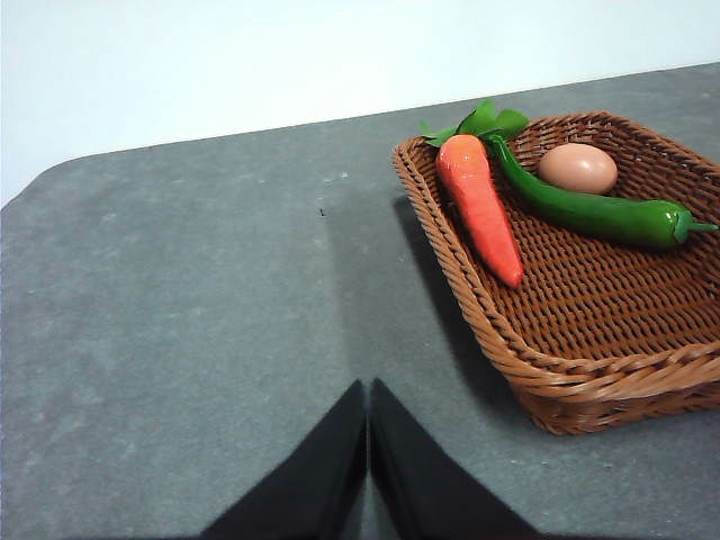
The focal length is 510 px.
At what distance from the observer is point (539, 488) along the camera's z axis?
22.7 cm

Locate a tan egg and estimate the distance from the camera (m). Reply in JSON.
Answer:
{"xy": [576, 168], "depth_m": 0.394}

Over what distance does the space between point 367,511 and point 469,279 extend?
0.382ft

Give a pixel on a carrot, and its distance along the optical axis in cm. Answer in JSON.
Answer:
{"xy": [483, 205], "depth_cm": 35.5}

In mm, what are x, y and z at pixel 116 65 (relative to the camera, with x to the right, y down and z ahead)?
(-311, -253, 634)

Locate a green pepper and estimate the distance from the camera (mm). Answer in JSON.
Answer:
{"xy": [585, 209], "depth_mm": 361}

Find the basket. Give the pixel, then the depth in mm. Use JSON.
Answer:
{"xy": [585, 372], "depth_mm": 193}

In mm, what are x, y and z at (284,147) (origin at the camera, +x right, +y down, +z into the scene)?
(-106, -154, 641)

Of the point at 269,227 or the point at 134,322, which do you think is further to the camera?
the point at 269,227

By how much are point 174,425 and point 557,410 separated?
0.644 ft

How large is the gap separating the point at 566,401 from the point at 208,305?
0.261m

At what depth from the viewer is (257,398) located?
0.289 meters

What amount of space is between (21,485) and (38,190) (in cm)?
46.0

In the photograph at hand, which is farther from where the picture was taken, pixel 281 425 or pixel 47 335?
pixel 47 335

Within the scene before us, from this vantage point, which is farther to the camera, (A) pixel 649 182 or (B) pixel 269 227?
(B) pixel 269 227

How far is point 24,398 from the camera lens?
0.309 m

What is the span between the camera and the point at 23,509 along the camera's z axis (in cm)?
24.5

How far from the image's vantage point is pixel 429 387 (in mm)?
281

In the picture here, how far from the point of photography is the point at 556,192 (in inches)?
15.07

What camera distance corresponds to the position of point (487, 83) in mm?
724

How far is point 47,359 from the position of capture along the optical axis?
0.338 m
